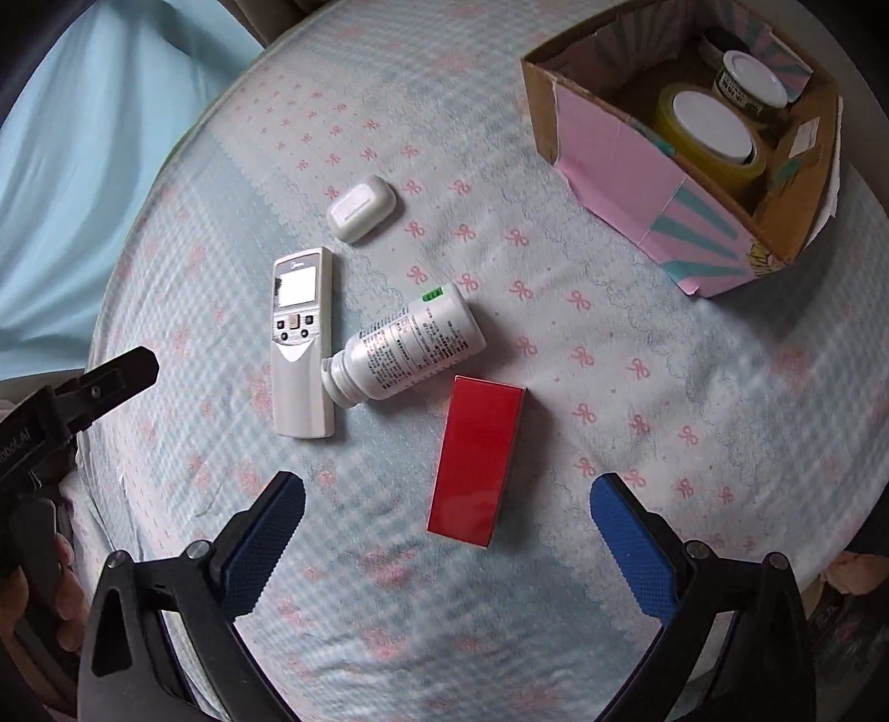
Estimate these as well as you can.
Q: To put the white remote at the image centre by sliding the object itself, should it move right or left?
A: right
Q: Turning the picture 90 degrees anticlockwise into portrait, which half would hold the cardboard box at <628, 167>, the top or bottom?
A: top
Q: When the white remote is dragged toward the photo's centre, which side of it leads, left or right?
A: right
